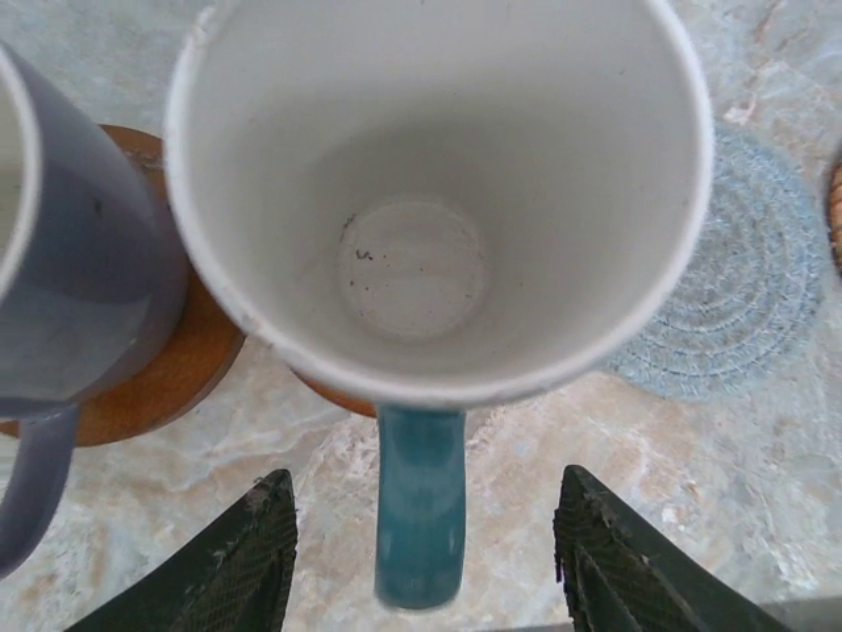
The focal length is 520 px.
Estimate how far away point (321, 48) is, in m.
0.09
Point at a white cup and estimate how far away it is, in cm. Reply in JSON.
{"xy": [442, 198], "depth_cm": 17.1}
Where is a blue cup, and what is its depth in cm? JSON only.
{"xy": [92, 256], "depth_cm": 10.5}
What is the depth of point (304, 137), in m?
0.11
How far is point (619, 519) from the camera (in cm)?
7.2
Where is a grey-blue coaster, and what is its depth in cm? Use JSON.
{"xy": [741, 312], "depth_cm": 19.0}
